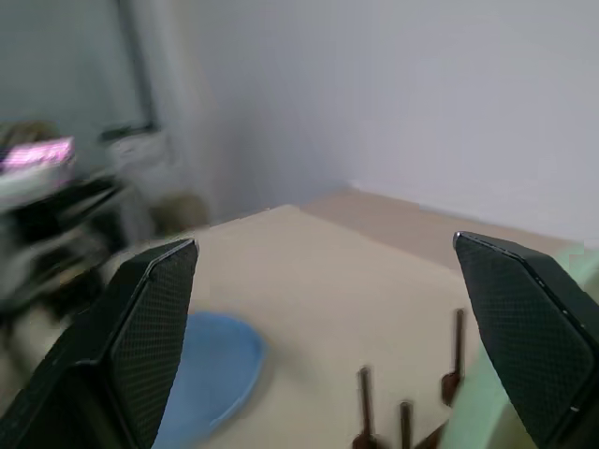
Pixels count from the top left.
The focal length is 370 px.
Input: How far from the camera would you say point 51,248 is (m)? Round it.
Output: 0.23m
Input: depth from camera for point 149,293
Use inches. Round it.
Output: 3in
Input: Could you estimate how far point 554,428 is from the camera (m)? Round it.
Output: 0.07m
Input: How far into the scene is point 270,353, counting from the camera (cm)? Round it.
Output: 40cm
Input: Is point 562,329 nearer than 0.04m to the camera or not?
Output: no
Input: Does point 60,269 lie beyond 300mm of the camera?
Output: no
